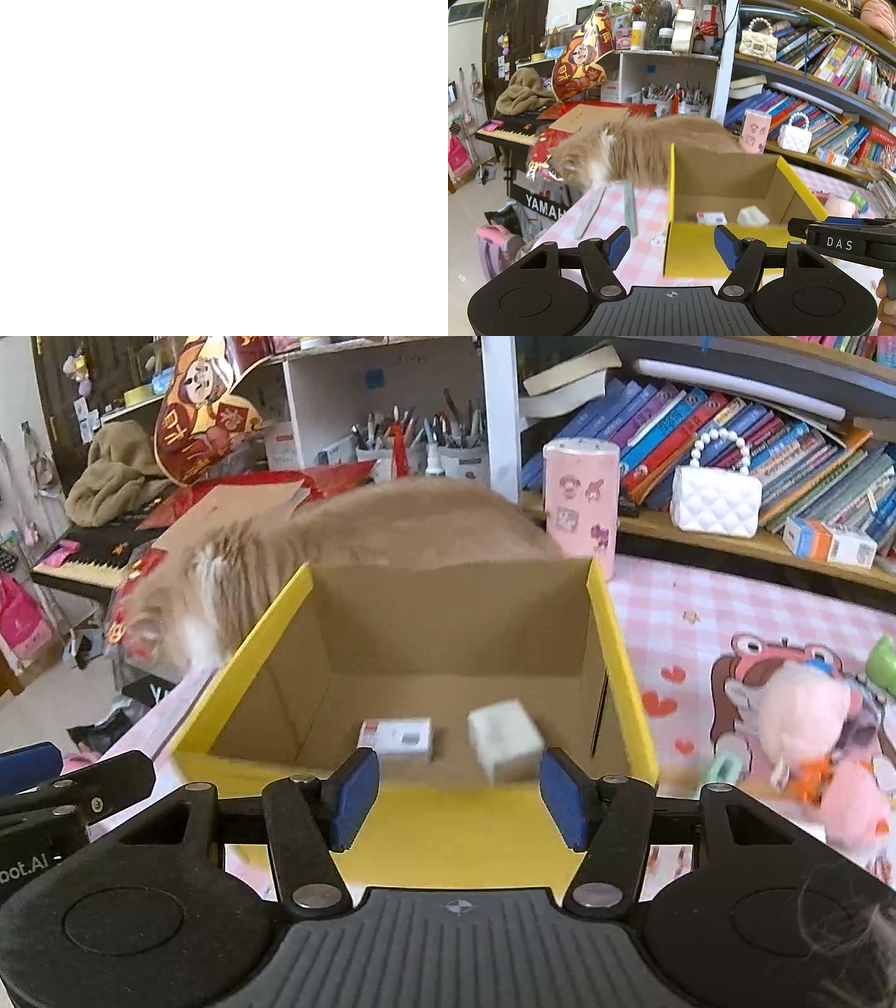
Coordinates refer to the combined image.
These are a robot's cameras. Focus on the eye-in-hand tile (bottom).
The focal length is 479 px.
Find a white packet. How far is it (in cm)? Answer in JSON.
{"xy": [397, 738], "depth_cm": 35.6}
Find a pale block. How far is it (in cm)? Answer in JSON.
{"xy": [506, 740], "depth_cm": 32.8}
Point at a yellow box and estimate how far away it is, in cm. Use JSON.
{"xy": [410, 667], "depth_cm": 43.3}
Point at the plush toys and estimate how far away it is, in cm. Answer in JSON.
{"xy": [819, 738], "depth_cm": 26.7}
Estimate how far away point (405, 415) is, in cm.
85.0
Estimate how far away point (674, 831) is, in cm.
8.1
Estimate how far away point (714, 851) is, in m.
0.062
